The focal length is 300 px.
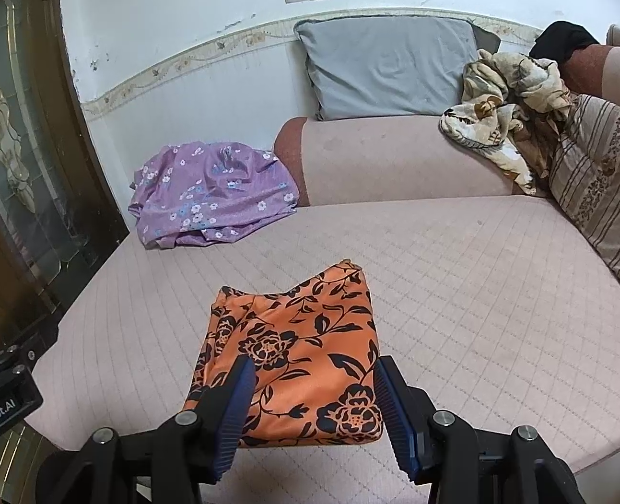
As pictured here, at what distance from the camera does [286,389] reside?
0.284 meters

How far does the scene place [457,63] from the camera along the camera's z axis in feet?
2.370

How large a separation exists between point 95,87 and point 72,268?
2.767 ft

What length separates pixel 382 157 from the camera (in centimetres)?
77.2

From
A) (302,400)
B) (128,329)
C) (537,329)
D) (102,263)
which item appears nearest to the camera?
(302,400)

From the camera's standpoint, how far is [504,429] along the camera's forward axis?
0.790ft

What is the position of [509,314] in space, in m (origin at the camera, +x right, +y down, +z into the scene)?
(0.319, 0.091, 0.383)

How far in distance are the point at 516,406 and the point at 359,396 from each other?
0.211 meters

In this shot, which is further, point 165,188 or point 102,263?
point 102,263

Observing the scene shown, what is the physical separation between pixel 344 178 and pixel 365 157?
0.272 feet

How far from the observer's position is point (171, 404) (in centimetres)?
34.1

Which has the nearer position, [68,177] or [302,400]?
[302,400]

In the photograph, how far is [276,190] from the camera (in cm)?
78.4

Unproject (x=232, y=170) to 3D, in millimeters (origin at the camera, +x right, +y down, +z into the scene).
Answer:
(-222, -237, 807)

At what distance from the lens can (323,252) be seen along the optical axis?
0.609m

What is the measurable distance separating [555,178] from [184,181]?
44.82 inches

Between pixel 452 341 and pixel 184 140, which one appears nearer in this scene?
pixel 452 341

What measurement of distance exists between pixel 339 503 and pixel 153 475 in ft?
0.938

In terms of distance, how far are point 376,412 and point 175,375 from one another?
0.994 feet

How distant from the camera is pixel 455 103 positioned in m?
0.778

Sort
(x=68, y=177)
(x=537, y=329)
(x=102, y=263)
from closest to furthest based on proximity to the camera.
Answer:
(x=537, y=329) → (x=68, y=177) → (x=102, y=263)

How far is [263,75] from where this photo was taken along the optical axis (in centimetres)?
93.1

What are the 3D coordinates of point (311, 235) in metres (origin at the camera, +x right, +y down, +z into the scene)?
(0.004, -0.037, 0.675)
